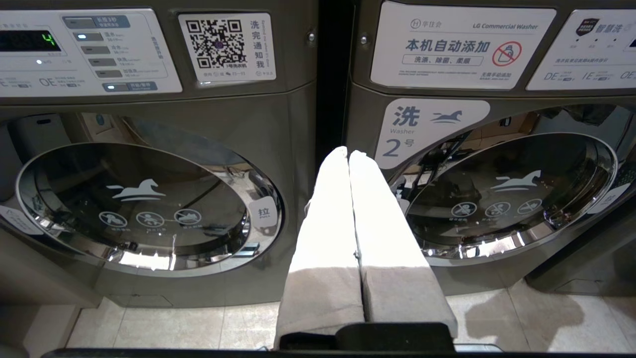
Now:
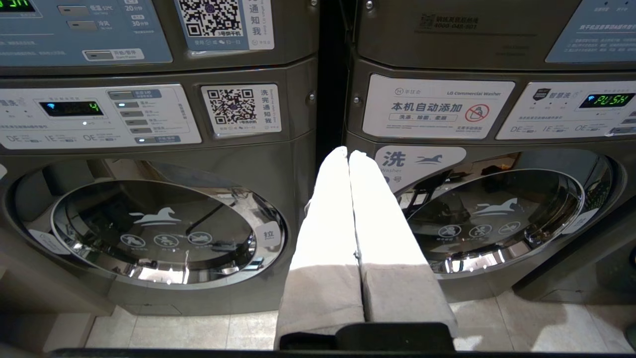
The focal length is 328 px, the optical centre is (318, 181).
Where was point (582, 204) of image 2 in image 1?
[613, 176]
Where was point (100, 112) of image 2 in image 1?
[56, 47]
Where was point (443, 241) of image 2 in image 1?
[456, 223]
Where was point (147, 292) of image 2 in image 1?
[137, 280]
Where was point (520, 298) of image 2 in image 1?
[534, 289]
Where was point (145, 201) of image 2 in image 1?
[127, 171]
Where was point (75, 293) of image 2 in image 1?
[56, 282]
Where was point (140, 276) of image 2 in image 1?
[121, 261]
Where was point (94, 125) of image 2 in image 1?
[50, 64]
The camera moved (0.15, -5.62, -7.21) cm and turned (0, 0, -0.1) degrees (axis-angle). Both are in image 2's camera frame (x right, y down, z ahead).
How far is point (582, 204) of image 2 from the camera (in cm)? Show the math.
Match in image 1: (613, 176)
Lens distortion: small
Corrected for the turn = (613, 176) rotated by (0, 0, 0.1) degrees = (613, 177)
Parallax in x = 613 - 582 = 31 px
Pixels from centre = 613 - 318 = 295 px
Depth = (focal length * move right - pixels from centre * move ahead) / parallax = (328 * 0.15 - 295 * (-7.21)) / 31 = (49.2 - (-2126.95)) / 31 = 2176.15 / 31 = 70.2 cm
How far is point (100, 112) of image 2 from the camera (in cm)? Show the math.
Match in image 1: (56, 47)
Lens distortion: small
Corrected for the turn = (56, 47) rotated by (0, 0, 0.1) degrees = (56, 47)
Parallax in y = 47 - 112 = -65 px
Pixels from centre = 47 - 181 = -134 px
Depth = (focal length * move down - pixels from centre * move ahead) / parallax = (328 * (-5.62) - (-134) * (-7.21)) / (-65) = (-1843.36 - 966.14) / (-65) = -2809.5 / (-65) = 43.2 cm
